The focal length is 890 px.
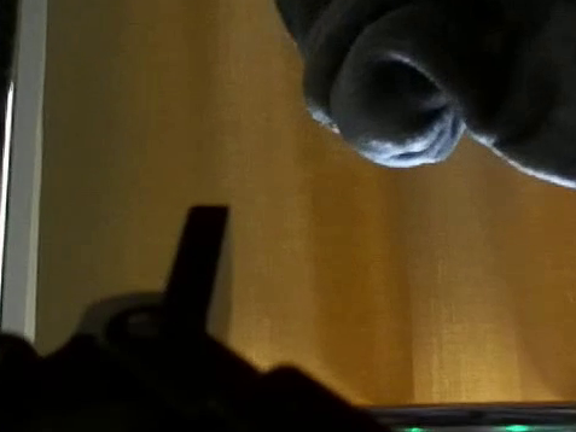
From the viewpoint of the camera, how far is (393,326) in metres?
1.07

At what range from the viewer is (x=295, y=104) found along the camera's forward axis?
113.6cm

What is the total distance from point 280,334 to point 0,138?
77.5 cm

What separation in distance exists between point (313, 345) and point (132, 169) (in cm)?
33.8

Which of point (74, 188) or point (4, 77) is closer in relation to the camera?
point (4, 77)

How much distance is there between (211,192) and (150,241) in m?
0.10

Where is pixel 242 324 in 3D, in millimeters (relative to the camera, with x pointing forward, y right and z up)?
(1087, -55, -129)

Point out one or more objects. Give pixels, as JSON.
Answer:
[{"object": "railing", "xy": [523, 420]}]

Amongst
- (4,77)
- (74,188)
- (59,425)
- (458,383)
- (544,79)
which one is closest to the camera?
(59,425)

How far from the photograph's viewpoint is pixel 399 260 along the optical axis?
1079 mm

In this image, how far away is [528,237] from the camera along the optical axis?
1.05 metres

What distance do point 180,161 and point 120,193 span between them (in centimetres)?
9.2

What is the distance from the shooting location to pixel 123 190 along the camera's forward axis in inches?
46.02

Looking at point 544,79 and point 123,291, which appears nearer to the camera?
point 544,79

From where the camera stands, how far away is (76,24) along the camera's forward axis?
1.25m

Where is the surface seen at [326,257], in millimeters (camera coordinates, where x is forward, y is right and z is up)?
(1081, 47, -49)

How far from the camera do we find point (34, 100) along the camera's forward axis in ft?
4.07

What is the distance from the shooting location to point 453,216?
1.07 metres
